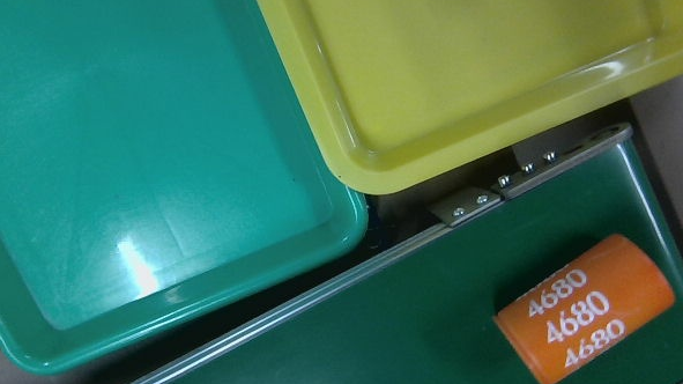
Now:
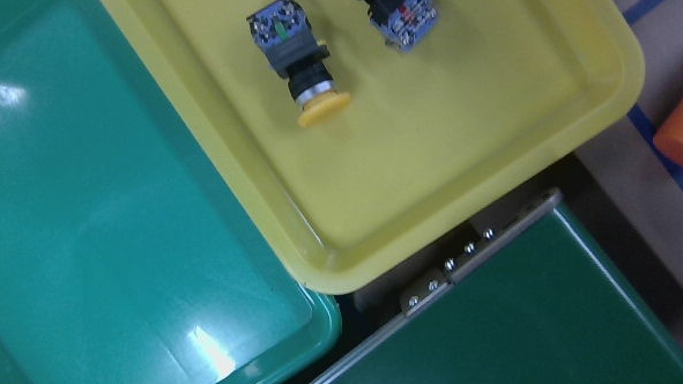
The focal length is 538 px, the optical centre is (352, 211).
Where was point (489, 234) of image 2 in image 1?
[550, 156]
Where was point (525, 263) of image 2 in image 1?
[581, 192]
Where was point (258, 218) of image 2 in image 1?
[303, 95]
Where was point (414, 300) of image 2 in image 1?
[459, 211]
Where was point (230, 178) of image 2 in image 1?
[281, 45]
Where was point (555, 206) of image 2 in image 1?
[623, 141]
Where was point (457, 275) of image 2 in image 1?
[513, 192]
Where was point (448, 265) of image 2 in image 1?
[503, 181]
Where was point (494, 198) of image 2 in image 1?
[550, 126]
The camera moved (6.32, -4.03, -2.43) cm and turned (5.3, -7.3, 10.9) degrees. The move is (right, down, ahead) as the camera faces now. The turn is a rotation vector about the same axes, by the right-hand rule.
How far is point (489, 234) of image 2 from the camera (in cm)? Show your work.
Same point in image 1: (550, 156)
Lens distortion: small
Without the rotation = (550, 156) rotated by (-5.3, 7.3, -10.9) degrees = (619, 159)
Shift in x = 619 - 489 = 130 px
Pixels from centre = 619 - 352 = 267 px
Depth = (focal length * move right - pixels from centre * move ahead) / shift = (538 * 6.32 - 267 * (-2.43)) / 130 = (3400.16 - (-648.81)) / 130 = 4048.97 / 130 = 31.1 cm
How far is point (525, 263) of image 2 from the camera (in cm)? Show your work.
Same point in image 1: (581, 192)
Lens distortion: small
Without the rotation = (581, 192) rotated by (-5.3, 7.3, -10.9) degrees = (662, 189)
Shift in x = 662 - 525 = 137 px
Pixels from centre = 662 - 352 = 310 px
Depth = (focal length * move right - pixels from centre * move ahead) / shift = (538 * 6.32 - 310 * (-2.43)) / 137 = (3400.16 - (-753.3)) / 137 = 4153.46 / 137 = 30.3 cm
